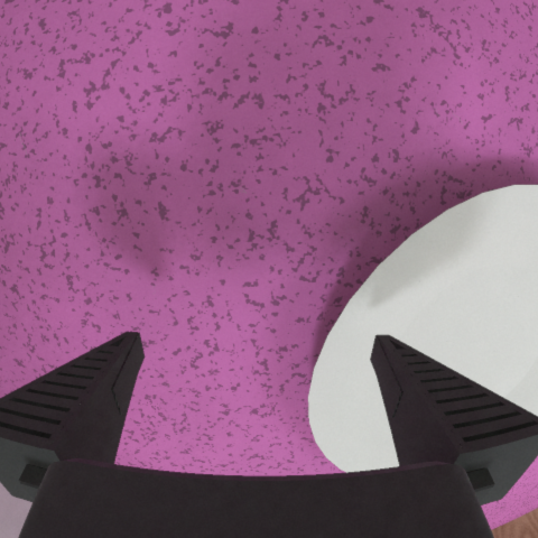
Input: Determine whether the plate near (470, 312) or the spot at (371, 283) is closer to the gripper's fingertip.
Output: In the comparison of the plate near (470, 312) and the spot at (371, 283), the gripper's nearest is the spot at (371, 283).
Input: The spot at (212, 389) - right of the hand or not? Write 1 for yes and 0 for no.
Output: 0
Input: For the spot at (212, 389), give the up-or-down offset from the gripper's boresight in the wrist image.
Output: From the hand camera's perspective, the spot at (212, 389) is offset from the gripper centerline by 54 millimetres down.
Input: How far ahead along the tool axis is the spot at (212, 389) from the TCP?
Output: For the fingertips to be even with the spot at (212, 389), the arm must advance 34 millimetres.
